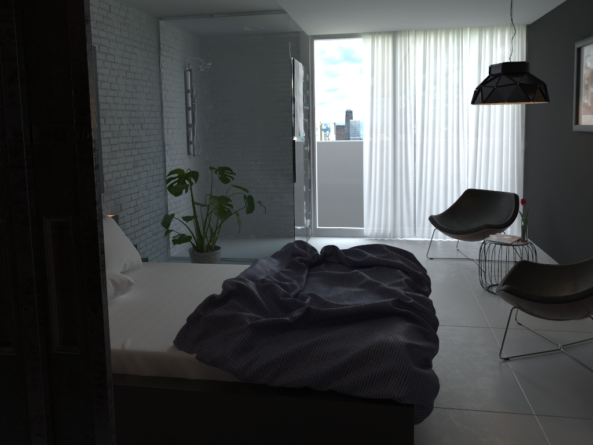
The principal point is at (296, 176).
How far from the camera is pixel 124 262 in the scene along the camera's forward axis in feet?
11.1

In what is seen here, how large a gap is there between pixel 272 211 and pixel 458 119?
2.45 metres

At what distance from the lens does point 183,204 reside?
18.0 feet

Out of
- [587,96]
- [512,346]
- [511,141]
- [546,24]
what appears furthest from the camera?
[511,141]

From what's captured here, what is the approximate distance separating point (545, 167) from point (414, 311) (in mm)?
3277

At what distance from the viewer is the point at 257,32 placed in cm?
515

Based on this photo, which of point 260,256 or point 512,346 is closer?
point 512,346

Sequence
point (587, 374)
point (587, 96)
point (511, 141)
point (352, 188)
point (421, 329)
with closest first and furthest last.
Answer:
point (421, 329), point (587, 374), point (587, 96), point (511, 141), point (352, 188)

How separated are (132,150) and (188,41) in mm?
1324

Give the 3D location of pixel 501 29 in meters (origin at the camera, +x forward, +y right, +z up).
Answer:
(5.79, 2.33, 1.66)

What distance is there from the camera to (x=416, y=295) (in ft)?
8.84

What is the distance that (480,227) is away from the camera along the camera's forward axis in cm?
482

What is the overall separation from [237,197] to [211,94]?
1.11m

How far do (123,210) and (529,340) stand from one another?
11.2 feet

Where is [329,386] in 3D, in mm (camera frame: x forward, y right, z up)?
(2093, 136, -858)

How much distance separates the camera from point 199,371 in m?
2.26

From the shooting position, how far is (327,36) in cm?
622

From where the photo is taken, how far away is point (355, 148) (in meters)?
6.36

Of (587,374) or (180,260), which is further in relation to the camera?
(180,260)

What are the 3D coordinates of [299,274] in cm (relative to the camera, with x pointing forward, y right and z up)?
(311, 2, -59)

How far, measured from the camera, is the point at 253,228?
538 centimetres

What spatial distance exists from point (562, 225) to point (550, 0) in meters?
2.01

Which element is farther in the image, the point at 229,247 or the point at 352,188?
the point at 352,188
